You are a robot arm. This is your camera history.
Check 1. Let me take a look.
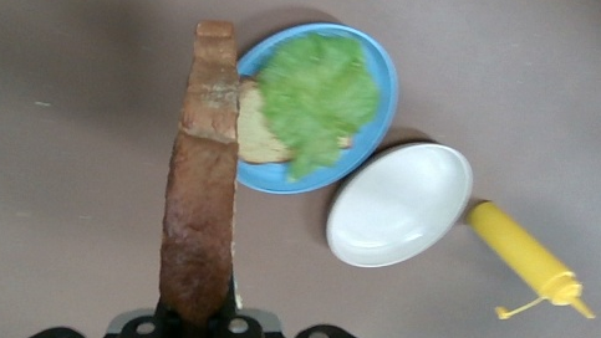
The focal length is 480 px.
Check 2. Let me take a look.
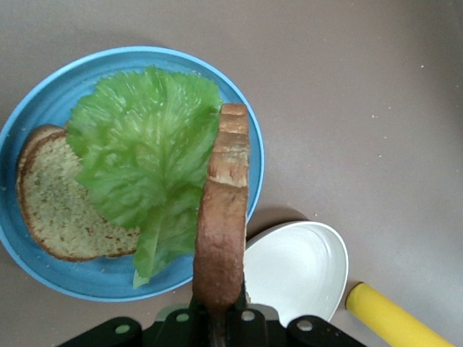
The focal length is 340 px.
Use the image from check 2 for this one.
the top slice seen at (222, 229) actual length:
9.4 cm
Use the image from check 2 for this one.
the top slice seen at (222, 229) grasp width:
1.7 cm
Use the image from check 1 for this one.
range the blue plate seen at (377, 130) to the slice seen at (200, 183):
44.5 cm
